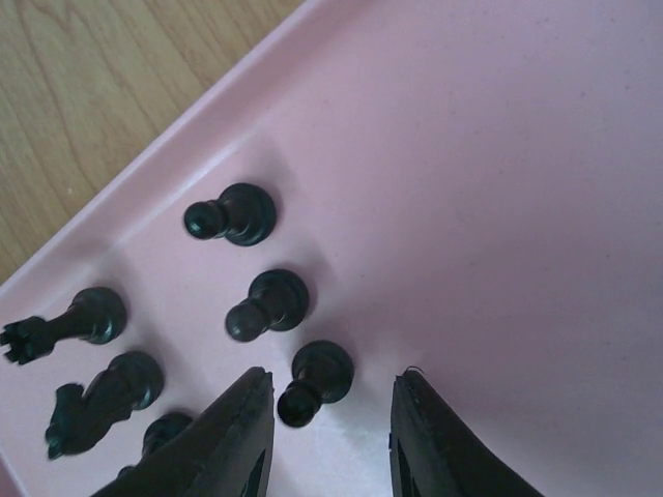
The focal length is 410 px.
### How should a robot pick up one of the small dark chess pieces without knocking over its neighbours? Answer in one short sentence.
Approach slowly from above and close the jaws gently around the one piece, keeping clear of the others.

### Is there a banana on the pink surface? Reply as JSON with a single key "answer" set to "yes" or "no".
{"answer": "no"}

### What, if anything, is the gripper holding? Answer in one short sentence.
The gripper does not appear to be holding anything.

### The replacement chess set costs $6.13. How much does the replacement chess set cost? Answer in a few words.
$6.13

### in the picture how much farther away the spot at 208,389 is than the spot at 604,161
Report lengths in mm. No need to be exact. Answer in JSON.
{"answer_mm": 37}

